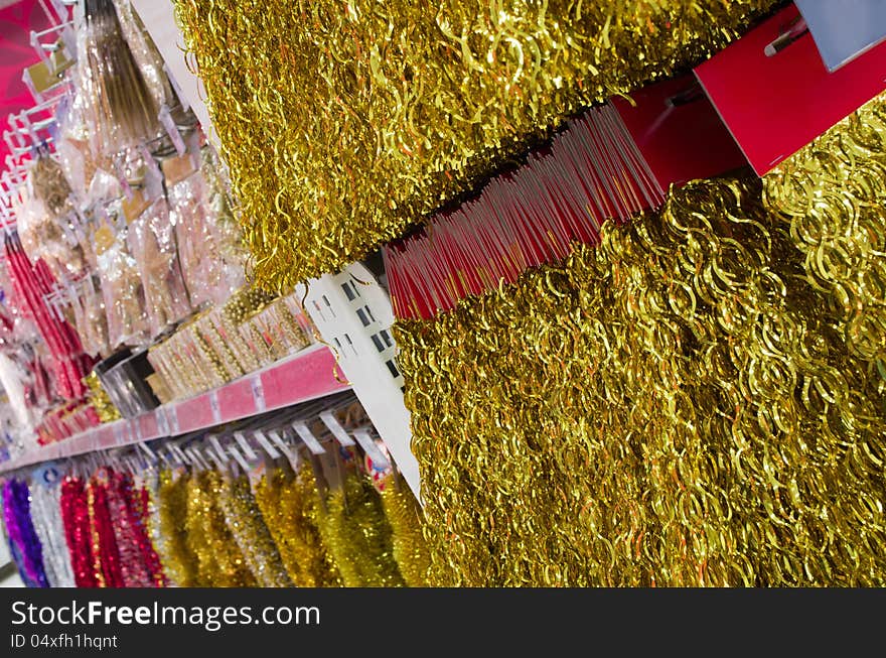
How far away from the viewer does the gold tinsel garland @ (296,528) sit (centimetres)? A rough figure will do. Number only.
=> 302
Under 200 cm from the camera, the point at (843,373)?
=> yep
is the camera less than 100 cm away from the point at (341,169)
=> nope
Estimate how far from the lens the point at (301,69) is. (Unit: centimetres) A rough figure will do. Number only.
=> 185
depth of the point at (646,129)
(Unit: centimetres) A rough figure will do. Number only.
=> 178
Please give distance of the point at (301,69) from the gold tinsel garland @ (296,528). (Unit: centimetres) A rough figure will do. Number only.
=> 150
